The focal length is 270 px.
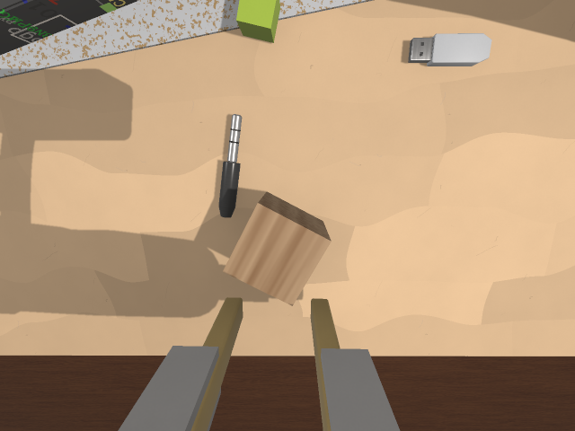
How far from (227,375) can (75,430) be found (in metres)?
0.868

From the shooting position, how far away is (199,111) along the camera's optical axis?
174mm

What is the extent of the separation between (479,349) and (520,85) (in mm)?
190

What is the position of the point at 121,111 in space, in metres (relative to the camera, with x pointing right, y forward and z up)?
(-0.109, 0.175, 0.069)

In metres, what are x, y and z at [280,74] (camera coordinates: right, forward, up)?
(-0.004, 0.167, 0.089)

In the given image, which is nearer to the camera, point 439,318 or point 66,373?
point 439,318

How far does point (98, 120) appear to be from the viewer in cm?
17.7

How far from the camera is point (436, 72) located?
0.164 meters

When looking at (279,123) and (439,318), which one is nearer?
(279,123)

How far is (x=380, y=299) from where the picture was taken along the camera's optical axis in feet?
0.655

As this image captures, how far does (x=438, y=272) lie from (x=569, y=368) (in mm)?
1618

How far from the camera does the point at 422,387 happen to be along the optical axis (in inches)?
47.73

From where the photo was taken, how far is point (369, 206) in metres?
0.184

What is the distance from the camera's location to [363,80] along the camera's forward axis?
0.166 metres

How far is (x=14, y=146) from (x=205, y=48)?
0.149 m

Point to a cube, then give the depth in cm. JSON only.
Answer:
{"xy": [278, 249], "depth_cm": 14.6}

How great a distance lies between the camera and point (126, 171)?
0.184 m

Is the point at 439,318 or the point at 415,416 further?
the point at 415,416

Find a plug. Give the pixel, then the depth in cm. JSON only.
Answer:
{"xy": [231, 171], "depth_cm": 17.1}

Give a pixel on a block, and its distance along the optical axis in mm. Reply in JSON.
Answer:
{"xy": [259, 19], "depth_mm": 142}
